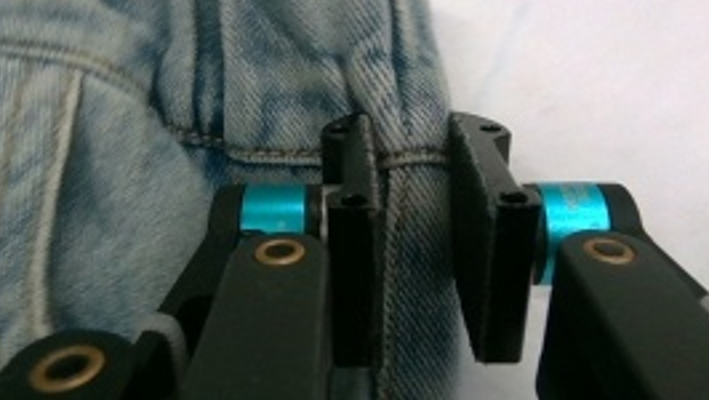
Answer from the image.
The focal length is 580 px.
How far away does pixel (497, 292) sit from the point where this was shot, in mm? 83 mm
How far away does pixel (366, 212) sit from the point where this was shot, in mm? 81 mm
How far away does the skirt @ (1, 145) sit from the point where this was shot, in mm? 117 mm
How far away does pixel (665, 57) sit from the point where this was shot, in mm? 131 mm
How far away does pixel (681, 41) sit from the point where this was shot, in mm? 132 mm
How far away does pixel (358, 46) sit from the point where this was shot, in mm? 113 mm
